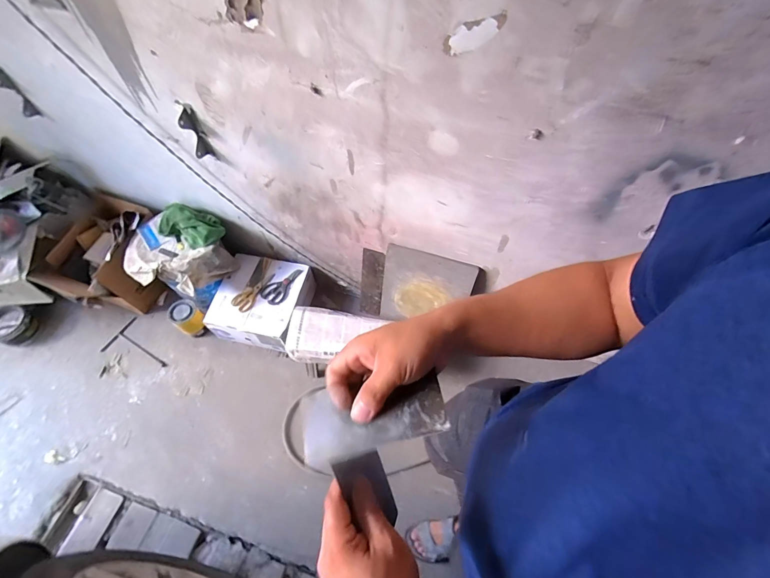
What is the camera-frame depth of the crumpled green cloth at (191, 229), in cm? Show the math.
Edges: (162, 212), (221, 240)
Physical span parallel to the image plane ≈ 23.8 cm
Span in pixels = sqrt((221 - 162)^2 + (240 - 212)^2) = 65 px
Focal length ≈ 350 px
Depth = focal length * physical span / span in pixels = 350 * 23.8 / 65 = 128.2 cm
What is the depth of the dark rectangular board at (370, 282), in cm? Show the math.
Edges: (374, 250), (370, 315)
Physical span parallel to the image plane ≈ 25.3 cm
Span in pixels = sqrt((374 - 370)^2 + (315 - 250)^2) = 65 px
Depth = focal length * physical span / span in pixels = 350 * 25.3 / 65 = 136.2 cm
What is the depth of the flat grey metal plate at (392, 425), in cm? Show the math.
Edges: (302, 436), (445, 411)
Physical span parallel to the image plane ≈ 13.0 cm
Span in pixels = sqrt((445 - 302)^2 + (436 - 411)^2) = 145 px
Depth = focal length * physical span / span in pixels = 350 * 13.0 / 145 = 31.4 cm
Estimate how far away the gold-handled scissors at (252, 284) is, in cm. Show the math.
Edges: (270, 260), (238, 308)
Physical span parallel to the image plane ≈ 22.6 cm
Span in pixels = sqrt((270 - 238)^2 + (308 - 260)^2) = 58 px
Depth = focal length * physical span / span in pixels = 350 * 22.6 / 58 = 136.4 cm
